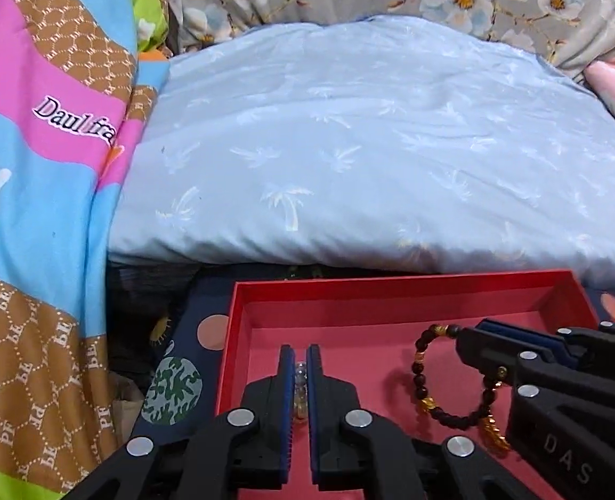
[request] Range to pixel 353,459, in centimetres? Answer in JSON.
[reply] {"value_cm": 6.2}
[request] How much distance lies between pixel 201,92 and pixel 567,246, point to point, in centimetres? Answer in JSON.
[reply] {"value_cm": 49.5}
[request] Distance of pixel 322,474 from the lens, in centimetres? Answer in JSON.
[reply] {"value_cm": 5.8}
